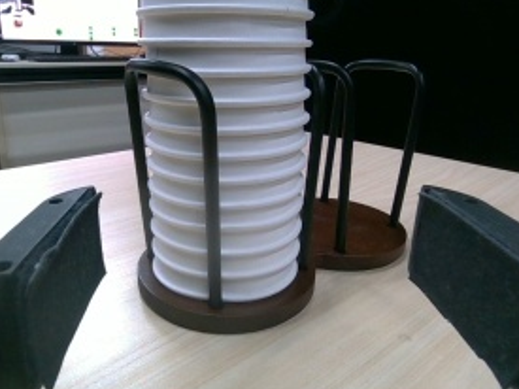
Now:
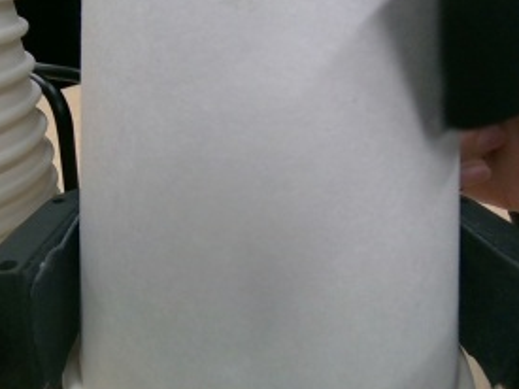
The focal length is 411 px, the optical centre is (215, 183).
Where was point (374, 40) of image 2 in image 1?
out of view
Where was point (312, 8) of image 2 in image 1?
out of view
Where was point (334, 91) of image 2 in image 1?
out of view
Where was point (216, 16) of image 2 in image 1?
out of view
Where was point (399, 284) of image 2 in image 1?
out of view
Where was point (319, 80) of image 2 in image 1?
out of view
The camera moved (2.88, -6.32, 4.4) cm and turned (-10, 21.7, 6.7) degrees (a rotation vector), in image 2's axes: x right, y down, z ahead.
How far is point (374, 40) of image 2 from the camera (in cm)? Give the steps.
Same point in image 1: out of view, so can't triangulate
Depth: about 5.5 cm
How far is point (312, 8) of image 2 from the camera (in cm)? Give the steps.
Same point in image 1: out of view, so can't triangulate
Depth: about 5.3 cm
